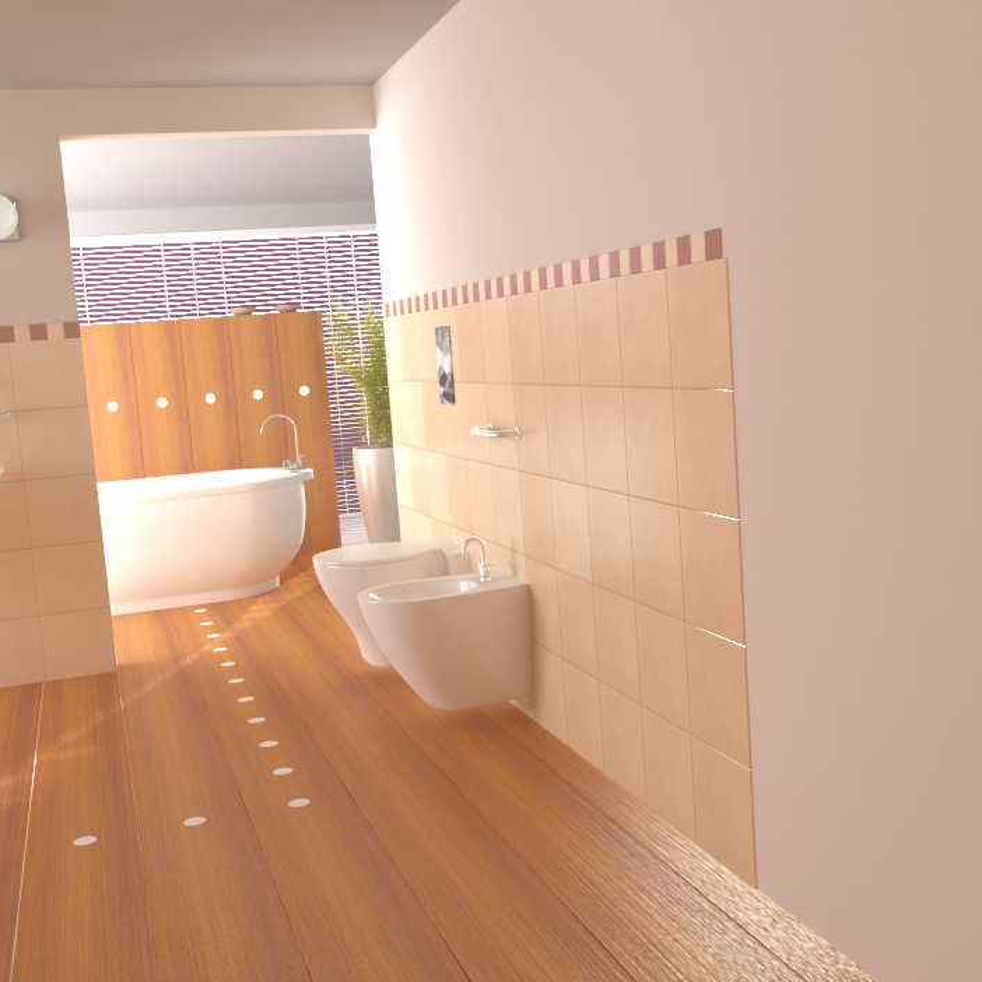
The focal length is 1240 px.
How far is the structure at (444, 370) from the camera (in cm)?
446.1
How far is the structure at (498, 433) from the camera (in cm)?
390.1
